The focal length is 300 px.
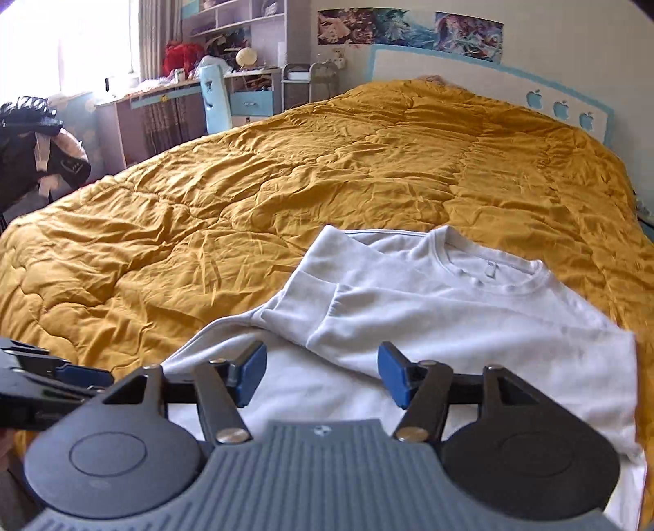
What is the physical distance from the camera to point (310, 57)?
1.78 metres

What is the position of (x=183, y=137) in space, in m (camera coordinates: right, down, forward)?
(-1.292, -1.271, 2.417)

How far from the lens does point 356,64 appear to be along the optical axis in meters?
1.67

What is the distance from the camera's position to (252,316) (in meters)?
0.30

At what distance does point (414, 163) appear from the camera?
30.52 inches

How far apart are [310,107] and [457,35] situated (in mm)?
1051

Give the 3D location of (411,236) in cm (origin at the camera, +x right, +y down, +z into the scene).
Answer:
(13.3, -5.8, 45.1)

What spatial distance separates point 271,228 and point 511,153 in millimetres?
1128

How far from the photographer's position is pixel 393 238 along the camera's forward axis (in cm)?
44.5

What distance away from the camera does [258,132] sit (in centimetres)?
93.5

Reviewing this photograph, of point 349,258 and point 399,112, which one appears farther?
point 399,112

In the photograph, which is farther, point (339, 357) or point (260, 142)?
point (260, 142)

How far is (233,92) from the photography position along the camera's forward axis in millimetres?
1816

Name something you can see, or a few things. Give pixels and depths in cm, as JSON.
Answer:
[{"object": "white headboard", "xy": [490, 82], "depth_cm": 128.2}, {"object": "rumpled mustard-yellow quilt", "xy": [327, 172], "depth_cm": 62.9}, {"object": "cluttered desk", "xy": [171, 88], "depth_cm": 167.3}]

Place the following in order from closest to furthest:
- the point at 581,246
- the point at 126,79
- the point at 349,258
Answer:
the point at 349,258
the point at 581,246
the point at 126,79

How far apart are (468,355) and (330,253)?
220mm

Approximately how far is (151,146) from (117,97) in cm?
68.5

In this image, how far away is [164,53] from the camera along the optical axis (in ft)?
5.90
